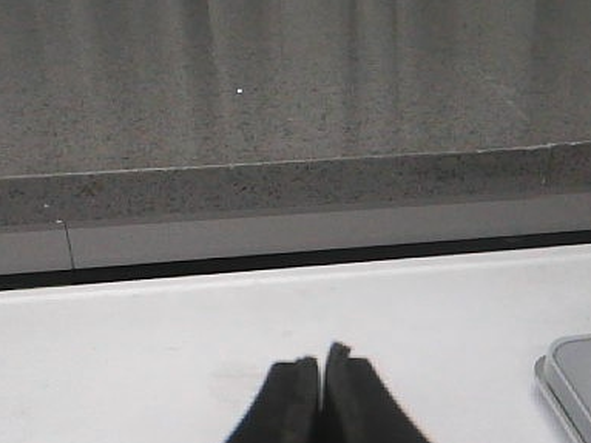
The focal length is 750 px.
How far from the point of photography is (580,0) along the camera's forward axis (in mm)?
982

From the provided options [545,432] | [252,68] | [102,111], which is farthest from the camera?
[252,68]

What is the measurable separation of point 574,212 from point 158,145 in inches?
13.56

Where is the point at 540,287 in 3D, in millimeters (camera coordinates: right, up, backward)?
(190, -51, -581)

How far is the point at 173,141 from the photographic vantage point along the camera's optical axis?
0.596 meters

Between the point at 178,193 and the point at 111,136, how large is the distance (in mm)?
85

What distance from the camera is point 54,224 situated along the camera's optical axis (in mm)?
567

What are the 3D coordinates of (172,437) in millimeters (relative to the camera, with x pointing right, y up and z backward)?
(-73, -128, -451)

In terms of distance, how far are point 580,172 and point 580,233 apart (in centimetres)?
6.9

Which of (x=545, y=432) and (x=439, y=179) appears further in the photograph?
(x=439, y=179)

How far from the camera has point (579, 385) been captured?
1.420ft

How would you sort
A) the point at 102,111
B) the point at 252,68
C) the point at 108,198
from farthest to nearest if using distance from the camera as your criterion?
the point at 252,68, the point at 102,111, the point at 108,198

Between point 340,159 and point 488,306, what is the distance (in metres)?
0.156

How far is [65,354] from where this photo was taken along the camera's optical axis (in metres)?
0.519

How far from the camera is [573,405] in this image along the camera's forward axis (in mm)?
425

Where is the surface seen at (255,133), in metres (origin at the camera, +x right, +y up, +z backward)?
(-0.032, 0.070, -0.606)

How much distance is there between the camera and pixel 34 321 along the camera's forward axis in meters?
0.552

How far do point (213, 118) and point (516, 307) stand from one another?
28.8 cm

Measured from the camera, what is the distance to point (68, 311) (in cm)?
56.3

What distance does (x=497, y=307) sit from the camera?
1.835ft

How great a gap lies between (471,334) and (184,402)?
20.5 cm

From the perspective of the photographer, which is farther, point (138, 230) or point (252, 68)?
point (252, 68)

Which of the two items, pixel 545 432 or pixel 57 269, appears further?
pixel 57 269
